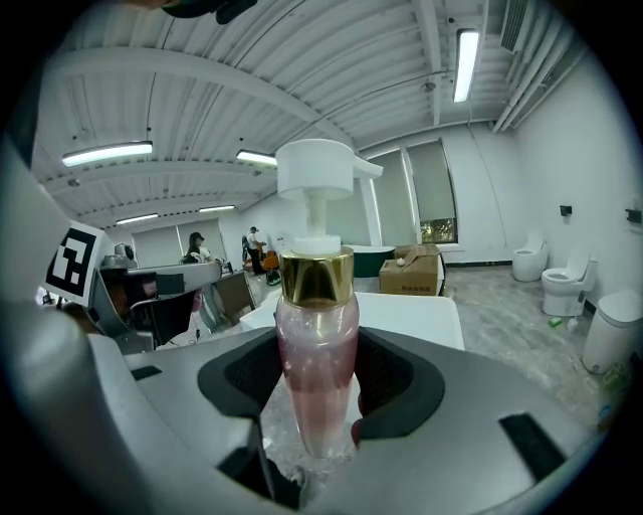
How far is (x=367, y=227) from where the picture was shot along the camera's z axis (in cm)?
324.8

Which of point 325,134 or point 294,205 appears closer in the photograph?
point 325,134

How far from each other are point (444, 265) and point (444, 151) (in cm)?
220.0

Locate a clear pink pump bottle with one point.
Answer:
(315,352)

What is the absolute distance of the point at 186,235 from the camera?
4323 millimetres

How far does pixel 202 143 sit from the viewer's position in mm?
1541

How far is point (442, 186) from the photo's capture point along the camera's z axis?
7.293ft

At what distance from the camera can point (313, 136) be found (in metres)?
2.267

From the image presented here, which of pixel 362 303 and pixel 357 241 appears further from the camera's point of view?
pixel 357 241

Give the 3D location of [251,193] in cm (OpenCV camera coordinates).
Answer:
(-234.6, -199.5, 453.3)

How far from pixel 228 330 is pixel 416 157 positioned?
4.311 metres

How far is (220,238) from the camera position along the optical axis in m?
5.262

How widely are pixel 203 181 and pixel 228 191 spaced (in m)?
1.116

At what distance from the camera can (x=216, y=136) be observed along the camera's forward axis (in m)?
1.539

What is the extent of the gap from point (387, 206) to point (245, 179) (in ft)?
11.340

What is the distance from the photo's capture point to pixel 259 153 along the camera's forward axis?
1963 millimetres

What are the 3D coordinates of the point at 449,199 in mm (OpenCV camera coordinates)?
(2334, -1002, 2215)

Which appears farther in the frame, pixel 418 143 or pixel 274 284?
pixel 274 284
